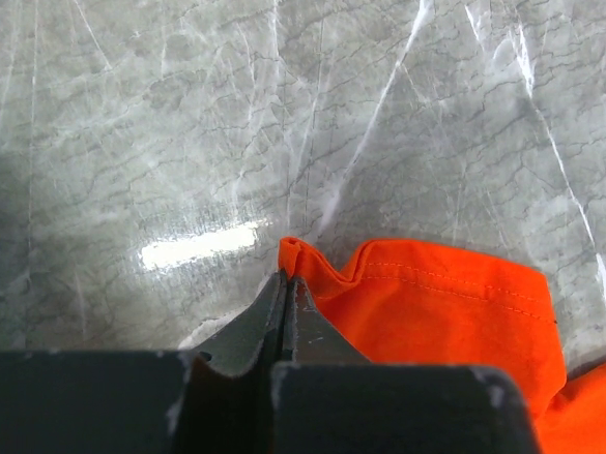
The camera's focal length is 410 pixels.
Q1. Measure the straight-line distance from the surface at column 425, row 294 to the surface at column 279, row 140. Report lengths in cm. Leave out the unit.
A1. 9.4

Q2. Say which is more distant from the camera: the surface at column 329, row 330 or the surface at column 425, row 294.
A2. surface at column 425, row 294

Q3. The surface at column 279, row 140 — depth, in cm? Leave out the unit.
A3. 17.8

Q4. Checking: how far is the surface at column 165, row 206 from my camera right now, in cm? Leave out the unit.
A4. 17.8

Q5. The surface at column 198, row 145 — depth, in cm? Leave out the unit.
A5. 17.7

